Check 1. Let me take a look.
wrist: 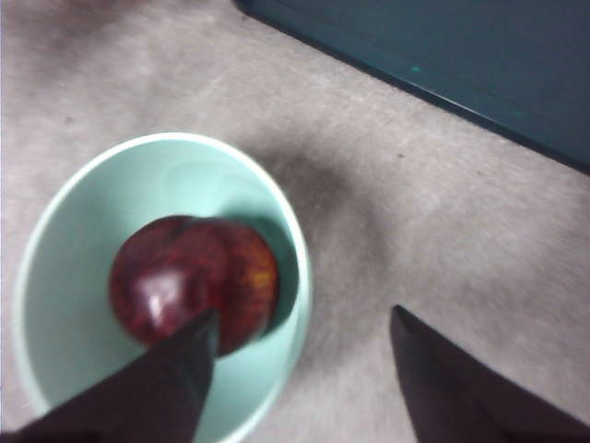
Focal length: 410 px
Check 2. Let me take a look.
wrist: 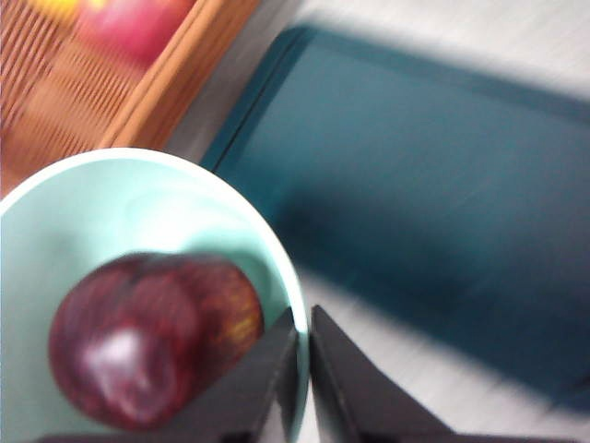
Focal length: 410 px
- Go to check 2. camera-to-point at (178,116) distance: 11.8 in
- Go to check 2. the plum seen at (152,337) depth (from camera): 4.3 in
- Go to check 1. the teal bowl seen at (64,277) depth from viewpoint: 6.8 in
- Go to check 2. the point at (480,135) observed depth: 9.7 in
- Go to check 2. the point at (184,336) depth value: 4.4 in
